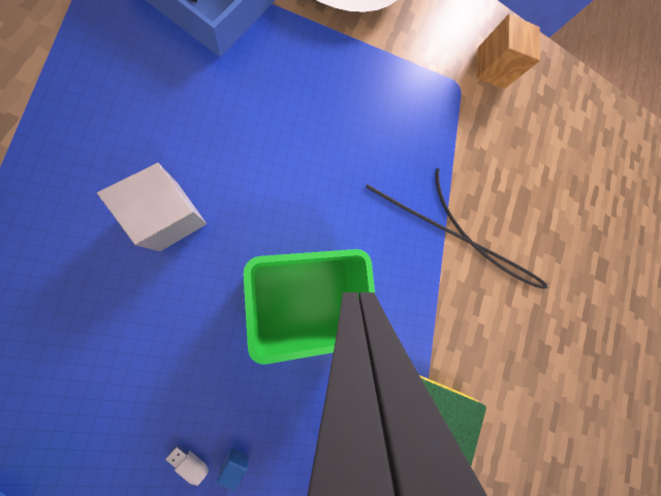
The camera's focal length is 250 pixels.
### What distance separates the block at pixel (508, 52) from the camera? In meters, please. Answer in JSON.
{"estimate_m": 0.319}

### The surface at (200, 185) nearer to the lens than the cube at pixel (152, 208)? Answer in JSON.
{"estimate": false}

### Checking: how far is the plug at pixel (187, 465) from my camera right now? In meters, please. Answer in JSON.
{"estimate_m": 0.218}

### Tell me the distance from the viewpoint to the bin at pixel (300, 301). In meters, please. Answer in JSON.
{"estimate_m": 0.264}

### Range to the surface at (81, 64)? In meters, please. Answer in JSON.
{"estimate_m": 0.243}

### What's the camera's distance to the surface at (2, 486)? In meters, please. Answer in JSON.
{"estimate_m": 0.196}

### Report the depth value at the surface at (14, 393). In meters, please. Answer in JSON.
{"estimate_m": 0.204}

